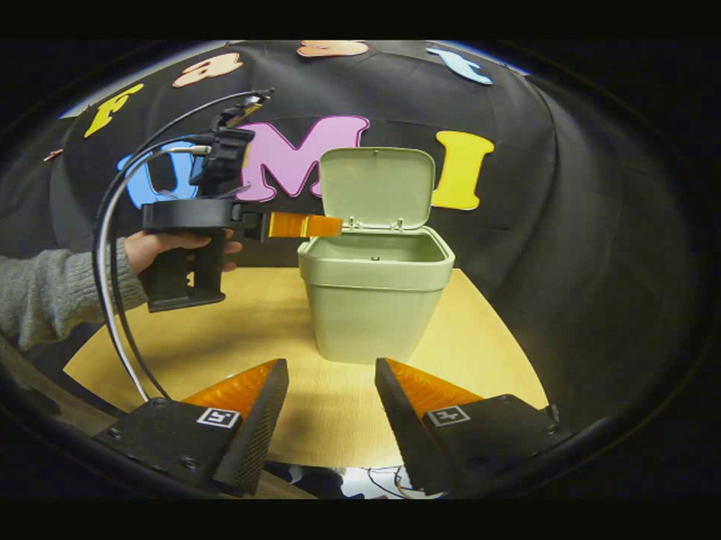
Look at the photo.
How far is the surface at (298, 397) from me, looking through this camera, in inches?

13.7

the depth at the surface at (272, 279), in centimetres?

78.1

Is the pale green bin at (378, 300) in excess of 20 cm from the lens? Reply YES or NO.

YES

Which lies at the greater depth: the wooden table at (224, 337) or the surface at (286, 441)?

wooden table at (224, 337)

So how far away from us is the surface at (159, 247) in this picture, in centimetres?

13.1

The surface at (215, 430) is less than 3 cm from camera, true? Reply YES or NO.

NO

